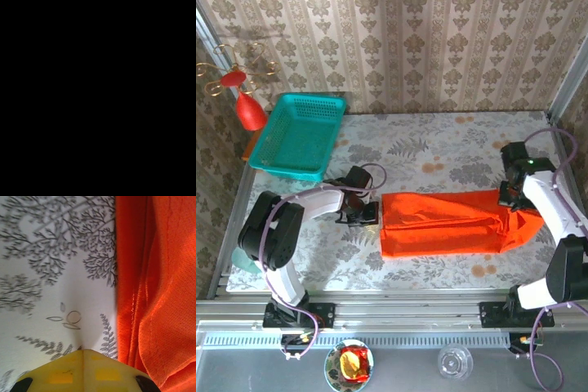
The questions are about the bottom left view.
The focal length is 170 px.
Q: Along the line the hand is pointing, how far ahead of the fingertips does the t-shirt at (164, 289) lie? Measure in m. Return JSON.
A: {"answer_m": 0.013}
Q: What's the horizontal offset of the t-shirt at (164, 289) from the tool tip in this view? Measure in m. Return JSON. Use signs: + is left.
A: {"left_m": -0.044}
